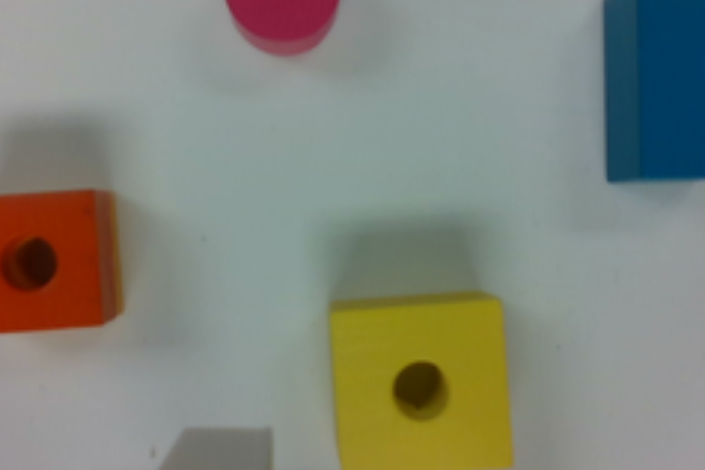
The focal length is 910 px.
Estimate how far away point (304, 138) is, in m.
0.29
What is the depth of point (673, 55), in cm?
26.5
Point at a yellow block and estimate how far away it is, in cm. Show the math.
Location: (423, 400)
Opposite edges: (337, 392), (506, 379)
Span in the image = √((506 − 337)² + (392 − 379)²) = 169 px
Physical span ≈ 4.8 cm
Distance from the camera = focal length × physical span / span in the image = 910 × 4.8 / 169 = 25.8 cm
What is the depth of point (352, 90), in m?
0.29
